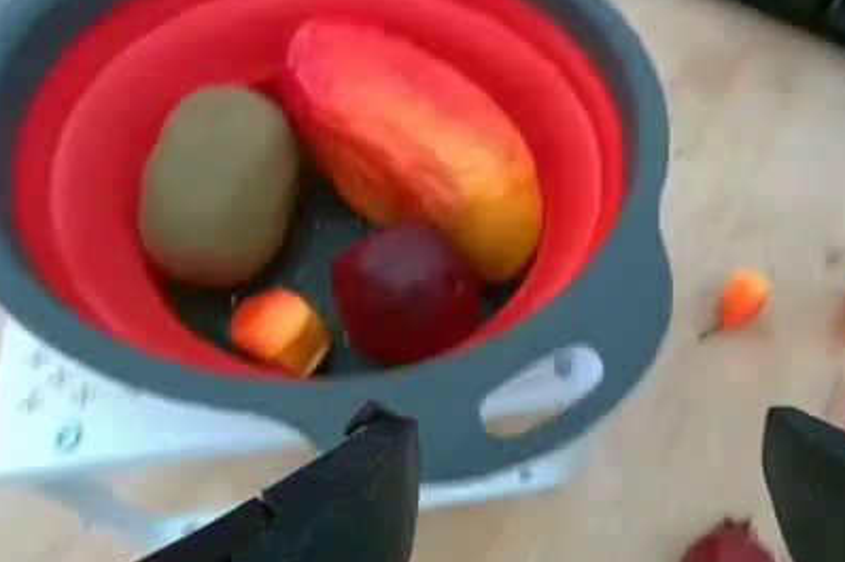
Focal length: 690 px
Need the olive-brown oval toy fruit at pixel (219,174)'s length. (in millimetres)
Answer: 69 mm
